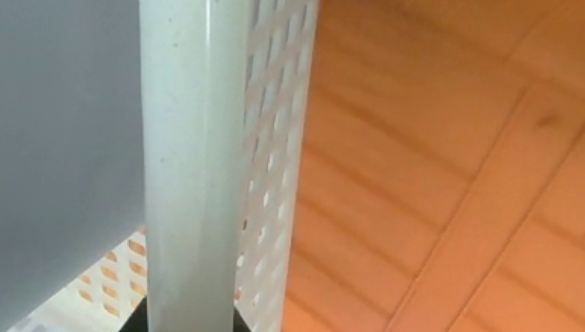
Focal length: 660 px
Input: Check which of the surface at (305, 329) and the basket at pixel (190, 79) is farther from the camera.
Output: The surface at (305, 329) is further.
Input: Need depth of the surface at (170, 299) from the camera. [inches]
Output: The depth is 3.5 in.
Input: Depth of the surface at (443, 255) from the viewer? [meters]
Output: I'd estimate 0.274 m.
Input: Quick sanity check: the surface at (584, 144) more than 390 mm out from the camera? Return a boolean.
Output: false
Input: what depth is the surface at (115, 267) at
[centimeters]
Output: It's about 25.8 cm away.
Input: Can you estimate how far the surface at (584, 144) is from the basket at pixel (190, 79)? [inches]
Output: I'd say 7.4 in.
